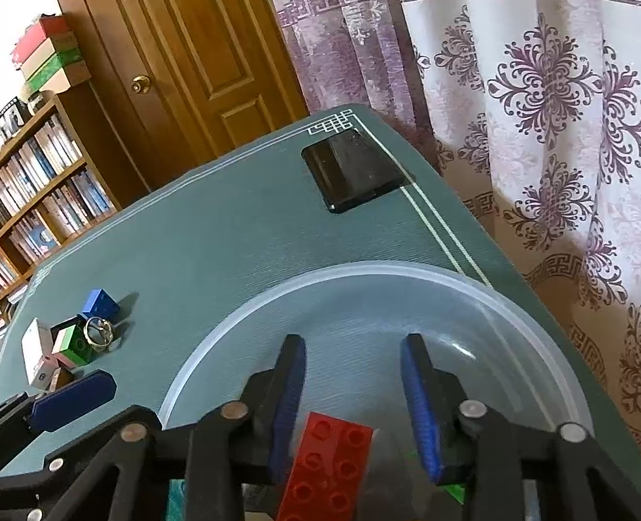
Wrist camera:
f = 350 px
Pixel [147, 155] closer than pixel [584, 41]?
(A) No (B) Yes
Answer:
A
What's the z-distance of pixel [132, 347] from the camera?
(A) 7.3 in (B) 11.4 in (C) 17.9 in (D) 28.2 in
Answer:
B
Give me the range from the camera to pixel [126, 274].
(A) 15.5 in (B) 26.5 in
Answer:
A
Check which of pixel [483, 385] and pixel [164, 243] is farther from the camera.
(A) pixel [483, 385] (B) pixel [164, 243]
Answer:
B
